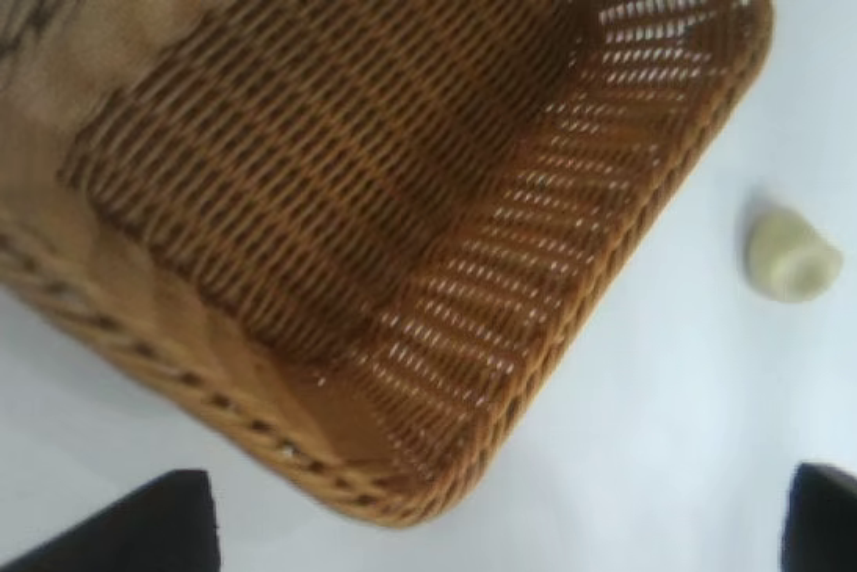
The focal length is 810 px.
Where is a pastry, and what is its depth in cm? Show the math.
Location: (790, 256)
Opposite edges: (754, 229), (822, 292)
Span in pixels = √((822 − 754)² + (292 − 229)²) = 93 px
Actual span ≈ 5.8 cm
Distance = focal length × actual span ÷ span in pixels = 810 × 5.8 ÷ 93 = 50.5 cm
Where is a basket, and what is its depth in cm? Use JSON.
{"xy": [517, 392], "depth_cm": 27.9}
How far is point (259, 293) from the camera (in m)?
0.300
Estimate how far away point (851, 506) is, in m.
0.104
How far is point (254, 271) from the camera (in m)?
0.297
